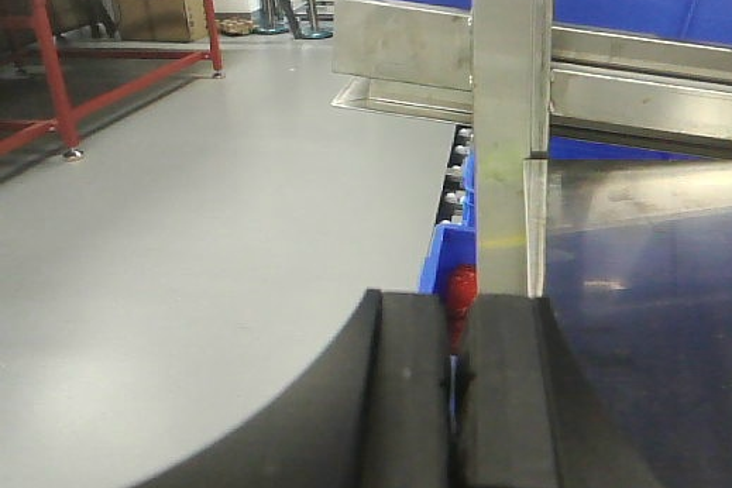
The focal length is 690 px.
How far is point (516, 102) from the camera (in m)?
0.51
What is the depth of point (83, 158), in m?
2.67
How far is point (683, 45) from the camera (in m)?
0.61
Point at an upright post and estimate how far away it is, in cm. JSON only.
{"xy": [511, 78], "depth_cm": 51.2}
